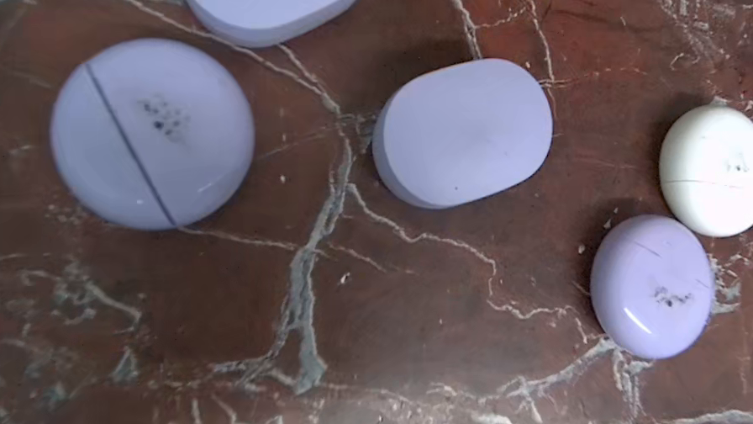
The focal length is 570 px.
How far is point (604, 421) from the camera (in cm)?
21.4
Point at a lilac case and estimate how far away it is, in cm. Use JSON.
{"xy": [462, 127], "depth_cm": 17.6}
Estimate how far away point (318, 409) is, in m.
0.178
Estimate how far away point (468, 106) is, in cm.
17.8
